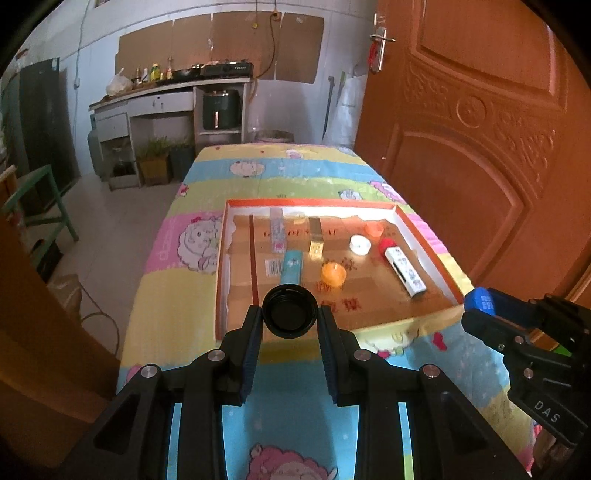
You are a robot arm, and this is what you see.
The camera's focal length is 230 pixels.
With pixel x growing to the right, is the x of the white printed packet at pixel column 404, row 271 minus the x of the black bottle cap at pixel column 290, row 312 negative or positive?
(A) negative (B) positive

B

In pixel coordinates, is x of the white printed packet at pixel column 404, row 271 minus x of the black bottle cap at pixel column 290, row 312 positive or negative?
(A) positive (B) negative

A

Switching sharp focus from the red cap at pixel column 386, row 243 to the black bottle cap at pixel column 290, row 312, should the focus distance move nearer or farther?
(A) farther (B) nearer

B

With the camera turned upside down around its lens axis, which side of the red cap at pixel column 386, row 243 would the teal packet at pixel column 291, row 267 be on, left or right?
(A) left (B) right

B

